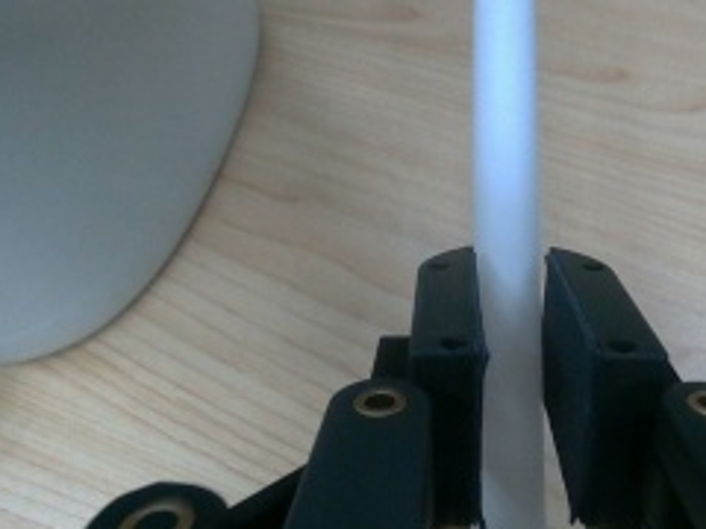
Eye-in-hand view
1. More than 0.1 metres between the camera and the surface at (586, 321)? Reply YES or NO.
NO
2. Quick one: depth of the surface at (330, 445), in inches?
2.6
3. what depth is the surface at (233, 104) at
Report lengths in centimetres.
22.5
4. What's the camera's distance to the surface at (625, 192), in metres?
0.201
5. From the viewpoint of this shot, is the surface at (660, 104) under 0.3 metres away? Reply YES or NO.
YES
